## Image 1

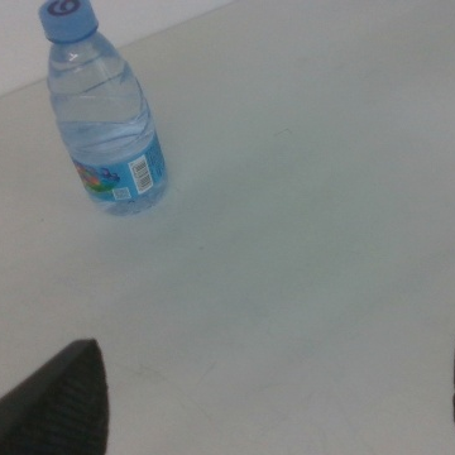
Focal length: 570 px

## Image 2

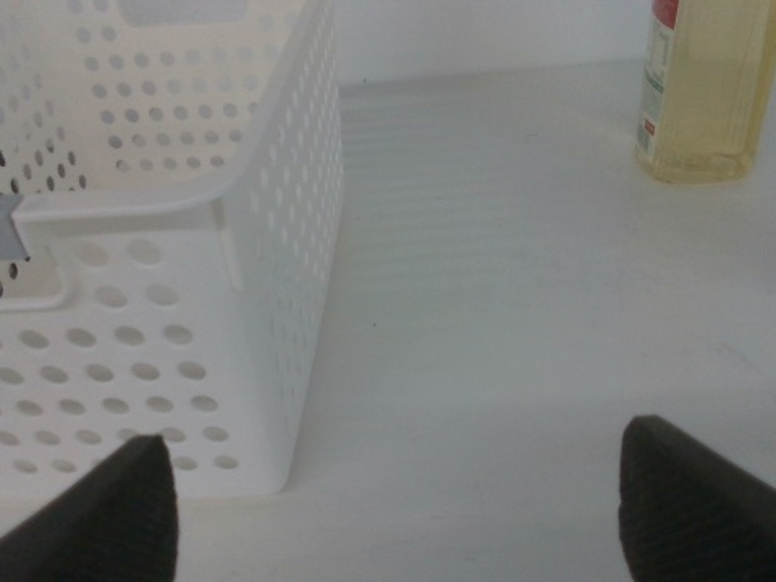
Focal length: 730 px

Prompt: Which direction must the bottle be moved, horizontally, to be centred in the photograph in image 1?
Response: right

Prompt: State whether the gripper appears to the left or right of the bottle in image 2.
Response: left

